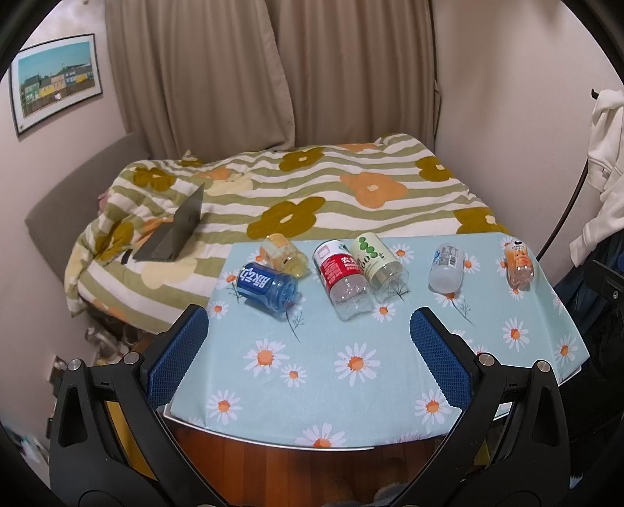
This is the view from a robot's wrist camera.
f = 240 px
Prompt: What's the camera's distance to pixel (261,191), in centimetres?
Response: That's 110.0 cm.

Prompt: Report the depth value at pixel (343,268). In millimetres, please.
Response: Depth: 369 mm.

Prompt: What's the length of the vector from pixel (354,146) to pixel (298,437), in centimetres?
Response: Roughly 149.0 cm.

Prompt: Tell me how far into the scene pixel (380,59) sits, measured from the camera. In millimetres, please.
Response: 1186 mm from the camera.

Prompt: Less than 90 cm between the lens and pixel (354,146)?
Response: No

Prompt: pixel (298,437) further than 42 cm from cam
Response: No

